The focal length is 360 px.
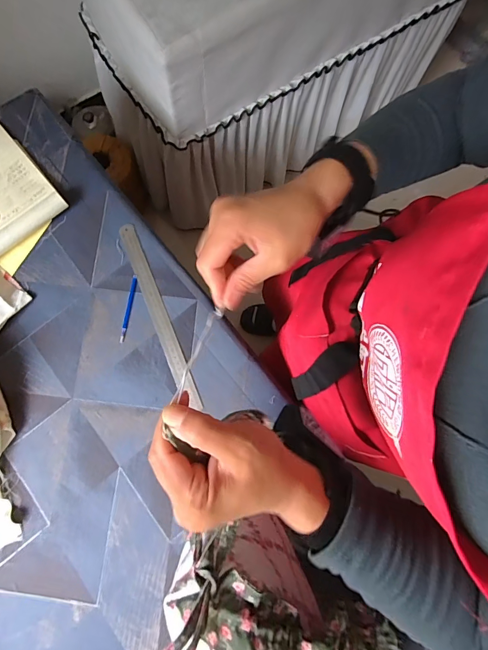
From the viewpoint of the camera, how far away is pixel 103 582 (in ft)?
1.833

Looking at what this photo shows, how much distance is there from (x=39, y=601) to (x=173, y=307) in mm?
444

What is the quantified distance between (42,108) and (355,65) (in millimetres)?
857

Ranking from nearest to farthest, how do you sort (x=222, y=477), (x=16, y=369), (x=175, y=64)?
(x=222, y=477)
(x=16, y=369)
(x=175, y=64)

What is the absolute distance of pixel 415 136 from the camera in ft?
1.047

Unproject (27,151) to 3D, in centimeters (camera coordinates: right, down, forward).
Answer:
(-39.5, -31.7, 58.8)

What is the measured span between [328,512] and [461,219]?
21.9cm

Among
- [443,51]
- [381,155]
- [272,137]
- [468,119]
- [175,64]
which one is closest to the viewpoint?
[468,119]

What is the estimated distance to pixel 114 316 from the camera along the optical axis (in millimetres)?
587

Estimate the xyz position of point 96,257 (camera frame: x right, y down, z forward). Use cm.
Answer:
(-25.3, -12.0, 58.9)

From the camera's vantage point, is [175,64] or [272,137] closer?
[175,64]

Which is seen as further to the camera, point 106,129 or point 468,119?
point 106,129

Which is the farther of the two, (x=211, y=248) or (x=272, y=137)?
(x=272, y=137)

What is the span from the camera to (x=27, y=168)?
579 millimetres

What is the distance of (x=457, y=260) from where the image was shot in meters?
0.222

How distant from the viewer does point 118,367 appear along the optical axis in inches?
22.73

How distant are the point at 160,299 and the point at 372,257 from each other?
1.089 feet

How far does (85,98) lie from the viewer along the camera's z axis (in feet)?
4.419

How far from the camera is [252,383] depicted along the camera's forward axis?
594 mm

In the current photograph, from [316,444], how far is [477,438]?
0.140 metres

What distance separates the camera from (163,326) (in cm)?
59.3

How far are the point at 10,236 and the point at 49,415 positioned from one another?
293mm

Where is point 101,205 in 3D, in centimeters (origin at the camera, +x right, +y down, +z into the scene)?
(-25.3, -21.4, 59.5)
